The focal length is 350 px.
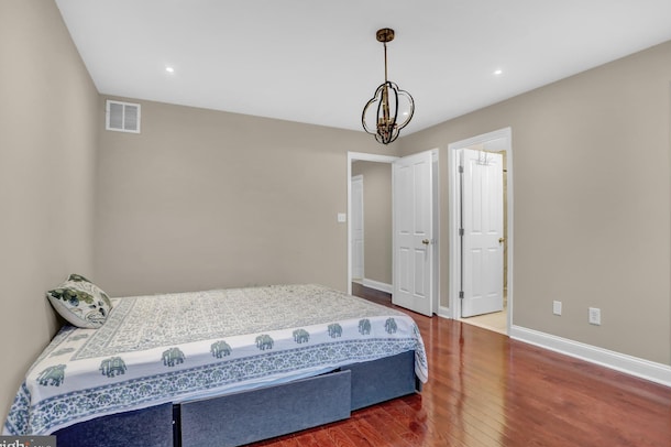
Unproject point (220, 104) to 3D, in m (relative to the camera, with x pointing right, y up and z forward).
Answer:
(-1.28, 1.32, 3.84)

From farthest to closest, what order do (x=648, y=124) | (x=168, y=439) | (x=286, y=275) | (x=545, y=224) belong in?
(x=286, y=275) → (x=545, y=224) → (x=648, y=124) → (x=168, y=439)

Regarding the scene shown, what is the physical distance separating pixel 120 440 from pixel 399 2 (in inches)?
110

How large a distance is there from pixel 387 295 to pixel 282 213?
2.47m

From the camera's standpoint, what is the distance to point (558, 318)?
329 centimetres

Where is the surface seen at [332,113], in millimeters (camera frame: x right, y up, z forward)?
(-36, 1321, 4200)

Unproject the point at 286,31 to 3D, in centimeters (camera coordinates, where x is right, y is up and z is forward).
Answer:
(-35, 135, 244)

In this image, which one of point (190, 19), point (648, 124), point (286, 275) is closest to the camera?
point (190, 19)

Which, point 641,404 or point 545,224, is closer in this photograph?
point 641,404

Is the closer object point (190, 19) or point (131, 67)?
point (190, 19)

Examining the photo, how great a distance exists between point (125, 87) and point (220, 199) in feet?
4.67

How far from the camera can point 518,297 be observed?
11.9ft

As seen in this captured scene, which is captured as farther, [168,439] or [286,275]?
[286,275]

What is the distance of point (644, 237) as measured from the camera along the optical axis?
2.74 m

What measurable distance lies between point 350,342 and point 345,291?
2.50 metres

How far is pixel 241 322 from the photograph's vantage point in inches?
88.6

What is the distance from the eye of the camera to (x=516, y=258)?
365 centimetres

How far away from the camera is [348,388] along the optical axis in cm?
213

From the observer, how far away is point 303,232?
4.49 m

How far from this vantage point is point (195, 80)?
3.23m

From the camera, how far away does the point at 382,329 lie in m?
2.36

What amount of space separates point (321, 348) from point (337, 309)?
0.48 m

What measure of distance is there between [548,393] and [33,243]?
3.33m
